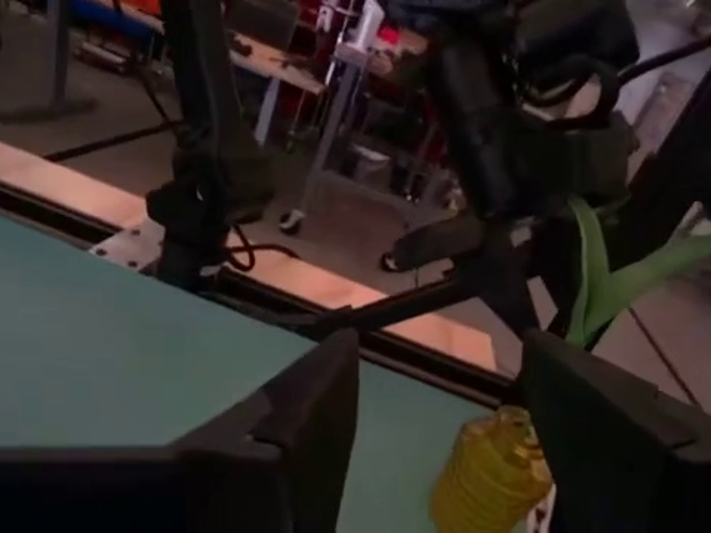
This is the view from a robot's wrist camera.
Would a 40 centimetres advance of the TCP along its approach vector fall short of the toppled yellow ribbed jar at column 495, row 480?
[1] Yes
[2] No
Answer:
2
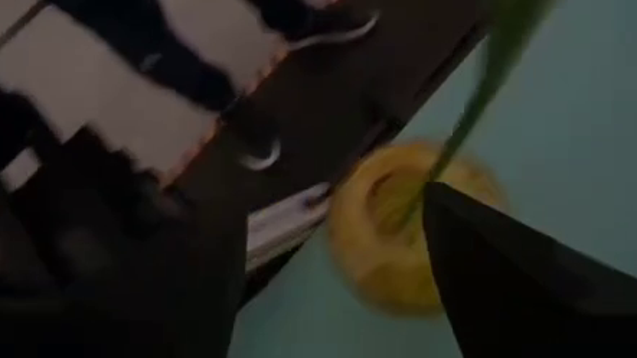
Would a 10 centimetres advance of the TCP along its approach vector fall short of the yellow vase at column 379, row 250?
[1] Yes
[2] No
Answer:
2
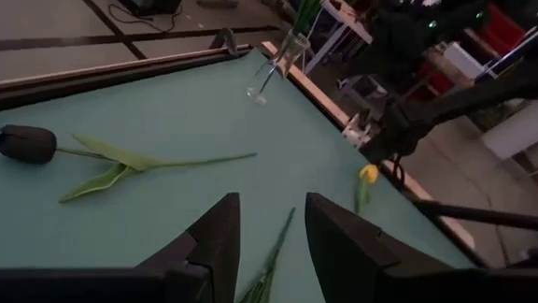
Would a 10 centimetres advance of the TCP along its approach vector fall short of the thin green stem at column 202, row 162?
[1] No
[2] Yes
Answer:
2
